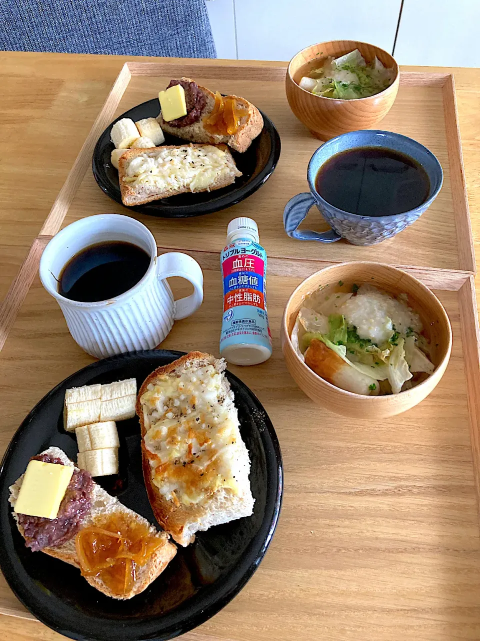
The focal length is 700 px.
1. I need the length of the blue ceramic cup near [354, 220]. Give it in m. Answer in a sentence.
The span of the blue ceramic cup near [354, 220] along its longest direction is 0.143 metres.
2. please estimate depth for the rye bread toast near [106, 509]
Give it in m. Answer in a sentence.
The distance from the camera to the rye bread toast near [106, 509] is 0.483 metres.
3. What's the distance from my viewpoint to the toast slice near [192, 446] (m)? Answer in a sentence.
The camera sees the toast slice near [192, 446] at a depth of 0.481 metres.
